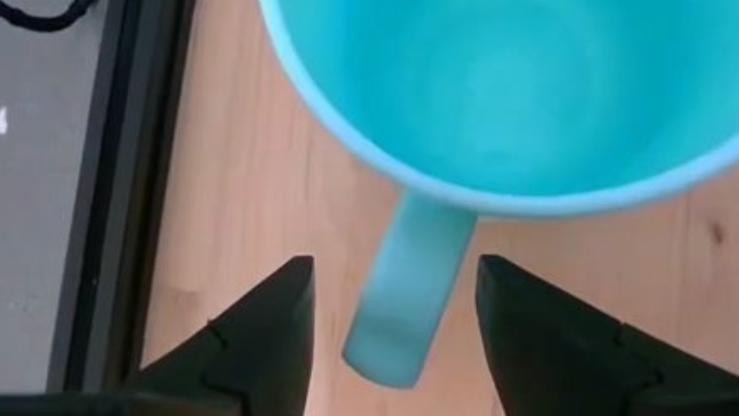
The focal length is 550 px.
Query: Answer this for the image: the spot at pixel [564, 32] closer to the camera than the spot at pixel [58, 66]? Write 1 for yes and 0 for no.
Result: 1
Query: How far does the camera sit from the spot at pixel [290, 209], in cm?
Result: 17.8 cm
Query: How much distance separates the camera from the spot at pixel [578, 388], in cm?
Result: 7.0 cm
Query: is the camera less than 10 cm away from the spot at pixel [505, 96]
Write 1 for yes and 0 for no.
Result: 0
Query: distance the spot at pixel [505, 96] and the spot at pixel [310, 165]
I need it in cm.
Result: 6.5 cm
